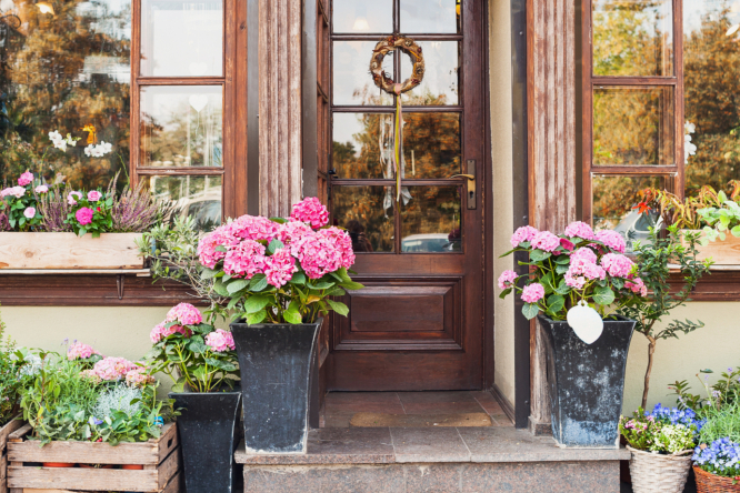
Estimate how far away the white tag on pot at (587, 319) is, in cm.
317.0
